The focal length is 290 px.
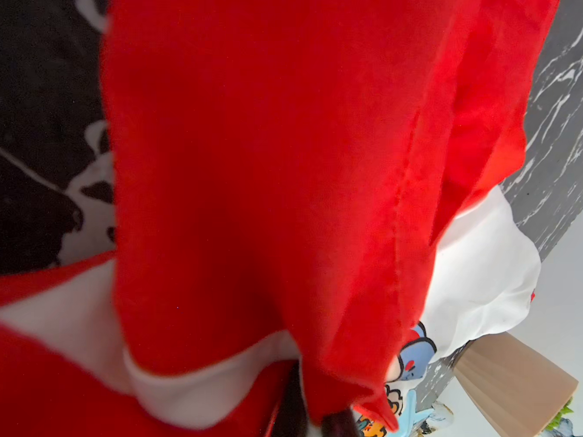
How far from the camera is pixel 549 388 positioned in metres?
0.380

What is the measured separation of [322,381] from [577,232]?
2.083 feet

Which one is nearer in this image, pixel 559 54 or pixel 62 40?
pixel 62 40

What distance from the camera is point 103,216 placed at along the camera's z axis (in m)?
0.075

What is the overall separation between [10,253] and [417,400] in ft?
1.859

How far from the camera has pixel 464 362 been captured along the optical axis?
1.452ft

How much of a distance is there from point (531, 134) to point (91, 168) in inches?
9.07

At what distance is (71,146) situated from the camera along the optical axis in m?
0.064

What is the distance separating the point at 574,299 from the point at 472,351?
8.98 inches

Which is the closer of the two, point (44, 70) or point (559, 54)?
point (44, 70)

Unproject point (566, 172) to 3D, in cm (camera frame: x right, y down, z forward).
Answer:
(27.2, -4.2, 26.6)

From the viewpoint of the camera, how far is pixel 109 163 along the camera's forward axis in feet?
0.227

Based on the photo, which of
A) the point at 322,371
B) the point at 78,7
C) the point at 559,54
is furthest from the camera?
the point at 559,54

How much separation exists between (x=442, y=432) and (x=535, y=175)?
0.696 meters

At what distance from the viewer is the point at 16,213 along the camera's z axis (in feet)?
0.215

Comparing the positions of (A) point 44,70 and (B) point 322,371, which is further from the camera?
(B) point 322,371

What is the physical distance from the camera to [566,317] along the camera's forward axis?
485mm

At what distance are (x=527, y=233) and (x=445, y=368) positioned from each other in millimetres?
269

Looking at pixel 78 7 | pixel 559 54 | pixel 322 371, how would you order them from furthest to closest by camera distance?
pixel 559 54 → pixel 322 371 → pixel 78 7

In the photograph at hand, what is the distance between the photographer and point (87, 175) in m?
0.068

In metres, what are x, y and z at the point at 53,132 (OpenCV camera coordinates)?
(-0.046, -0.016, 0.061)

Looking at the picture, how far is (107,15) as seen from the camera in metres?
0.056

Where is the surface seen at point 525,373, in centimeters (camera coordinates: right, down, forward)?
(33.7, 20.9, 39.5)
